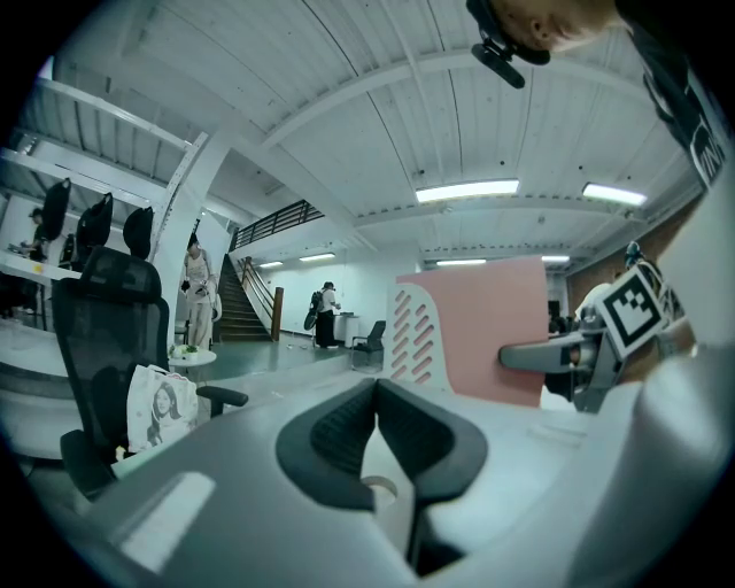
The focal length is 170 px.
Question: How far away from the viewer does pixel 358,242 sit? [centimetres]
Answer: 405.2 cm.

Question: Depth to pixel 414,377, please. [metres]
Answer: 0.256 m.

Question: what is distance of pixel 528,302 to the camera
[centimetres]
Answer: 16.4 cm.

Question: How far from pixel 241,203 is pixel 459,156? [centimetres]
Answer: 610.4 cm.

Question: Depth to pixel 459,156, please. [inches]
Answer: 61.1 in.

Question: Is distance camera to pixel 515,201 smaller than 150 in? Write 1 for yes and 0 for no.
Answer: 1

